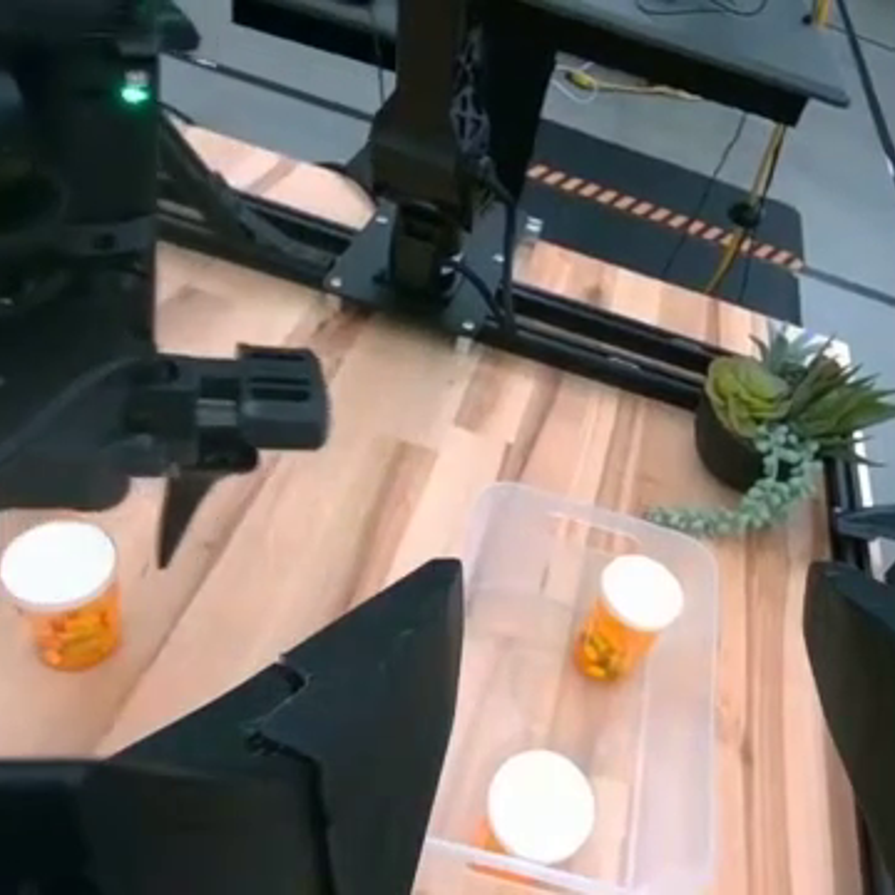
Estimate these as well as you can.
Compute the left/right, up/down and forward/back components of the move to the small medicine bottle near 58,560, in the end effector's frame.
0.241 m left, 0.117 m down and 0.226 m forward
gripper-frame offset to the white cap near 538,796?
0.023 m left, 0.201 m down and 0.172 m forward
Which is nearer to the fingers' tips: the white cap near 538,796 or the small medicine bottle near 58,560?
The white cap
